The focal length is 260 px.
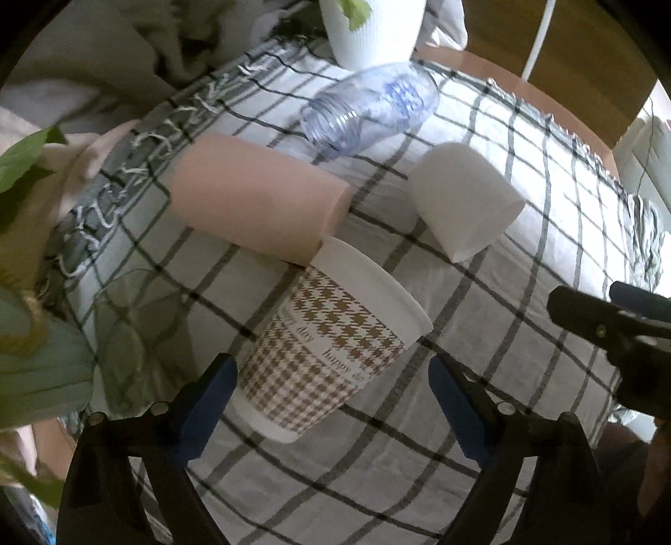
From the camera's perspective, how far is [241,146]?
0.140 metres

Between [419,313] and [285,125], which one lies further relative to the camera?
[285,125]

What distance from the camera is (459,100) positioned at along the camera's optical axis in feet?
0.769

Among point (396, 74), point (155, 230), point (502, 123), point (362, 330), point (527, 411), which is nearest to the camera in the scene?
point (362, 330)

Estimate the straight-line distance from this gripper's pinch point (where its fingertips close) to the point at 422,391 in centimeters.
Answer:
6.8

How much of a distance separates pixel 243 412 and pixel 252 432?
0.054m

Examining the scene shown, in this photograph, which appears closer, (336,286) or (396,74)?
(336,286)

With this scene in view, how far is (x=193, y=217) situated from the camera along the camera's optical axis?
0.474 feet

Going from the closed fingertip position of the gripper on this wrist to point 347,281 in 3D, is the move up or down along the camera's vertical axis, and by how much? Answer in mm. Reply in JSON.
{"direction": "up", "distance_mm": 36}

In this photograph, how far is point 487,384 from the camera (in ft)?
0.473

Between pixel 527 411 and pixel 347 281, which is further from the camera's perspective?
pixel 527 411

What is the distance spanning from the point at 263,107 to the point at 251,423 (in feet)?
1.017

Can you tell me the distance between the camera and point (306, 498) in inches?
5.02

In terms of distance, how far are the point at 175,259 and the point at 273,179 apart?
0.391ft

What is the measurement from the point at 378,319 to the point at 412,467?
0.375ft

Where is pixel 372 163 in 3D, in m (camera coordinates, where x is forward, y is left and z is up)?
(0.204, -0.034, 0.105)

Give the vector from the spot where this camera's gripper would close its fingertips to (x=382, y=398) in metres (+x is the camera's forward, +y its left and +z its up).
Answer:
(0.017, -0.031, -0.036)

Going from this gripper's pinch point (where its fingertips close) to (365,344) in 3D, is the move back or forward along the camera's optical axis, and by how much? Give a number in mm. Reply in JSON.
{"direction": "back", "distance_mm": 29}

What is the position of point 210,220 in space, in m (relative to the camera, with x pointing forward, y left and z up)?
(0.142, 0.075, 0.040)

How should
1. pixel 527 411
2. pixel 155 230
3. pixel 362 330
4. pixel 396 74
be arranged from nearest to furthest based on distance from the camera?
1. pixel 362 330
2. pixel 527 411
3. pixel 396 74
4. pixel 155 230

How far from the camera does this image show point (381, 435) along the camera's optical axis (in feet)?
0.459

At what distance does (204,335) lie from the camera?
167 millimetres

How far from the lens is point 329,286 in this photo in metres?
0.104

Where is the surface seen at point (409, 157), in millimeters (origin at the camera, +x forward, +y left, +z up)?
(205, -69, 116)

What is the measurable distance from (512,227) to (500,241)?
2.3 centimetres

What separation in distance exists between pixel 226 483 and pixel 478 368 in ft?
0.637

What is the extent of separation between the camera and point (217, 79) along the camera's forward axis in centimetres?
23.4
